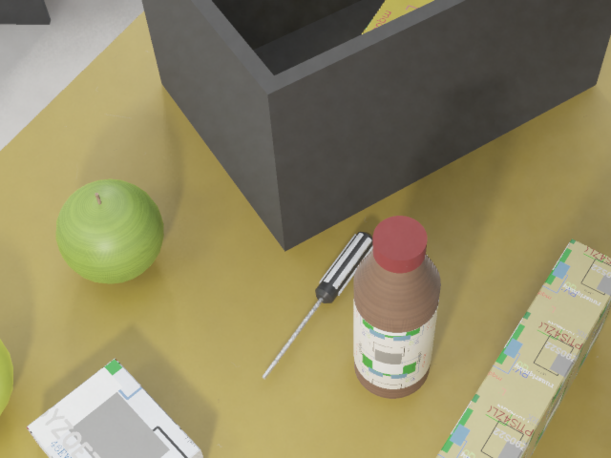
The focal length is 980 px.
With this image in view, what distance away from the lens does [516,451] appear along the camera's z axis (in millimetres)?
525

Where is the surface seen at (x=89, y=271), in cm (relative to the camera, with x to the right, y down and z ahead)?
(-14.7, 2.9, 67.1)

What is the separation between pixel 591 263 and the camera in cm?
59.0

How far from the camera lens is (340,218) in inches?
28.70

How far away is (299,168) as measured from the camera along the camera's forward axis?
2.140ft

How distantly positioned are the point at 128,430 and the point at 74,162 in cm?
25.0

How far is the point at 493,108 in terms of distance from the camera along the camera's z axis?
2.411ft

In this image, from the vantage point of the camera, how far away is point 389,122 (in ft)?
2.203

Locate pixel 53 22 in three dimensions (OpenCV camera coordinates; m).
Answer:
(-0.523, -0.430, 2.057)

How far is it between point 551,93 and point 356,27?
0.596 feet

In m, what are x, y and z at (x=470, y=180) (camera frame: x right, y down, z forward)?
(0.127, -0.037, 0.749)

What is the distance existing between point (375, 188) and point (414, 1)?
156 millimetres

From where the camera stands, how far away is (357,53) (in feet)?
1.962

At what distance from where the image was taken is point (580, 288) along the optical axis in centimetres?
58.1

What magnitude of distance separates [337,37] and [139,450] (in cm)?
40.1

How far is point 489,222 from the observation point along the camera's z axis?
726mm
